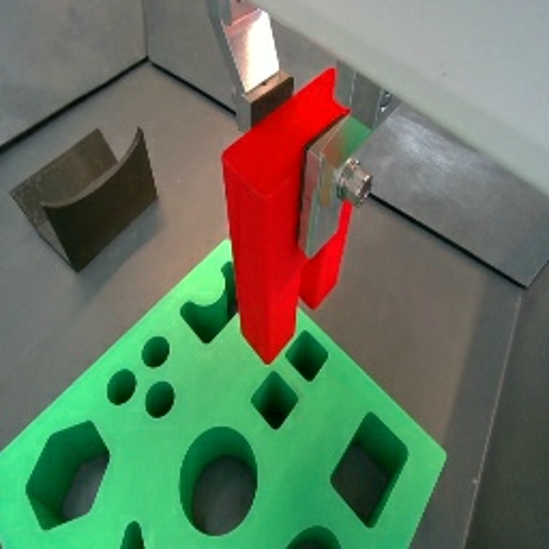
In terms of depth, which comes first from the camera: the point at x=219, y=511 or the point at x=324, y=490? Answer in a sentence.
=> In this photo, of the point at x=219, y=511 and the point at x=324, y=490, the one closer to the camera is the point at x=324, y=490.
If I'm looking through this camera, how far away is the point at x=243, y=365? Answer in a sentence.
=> Seen from the camera, the point at x=243, y=365 lies at a depth of 26.6cm.
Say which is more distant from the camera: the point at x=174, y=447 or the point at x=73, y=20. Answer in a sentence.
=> Of the point at x=174, y=447 and the point at x=73, y=20, the more distant from the viewpoint is the point at x=73, y=20.
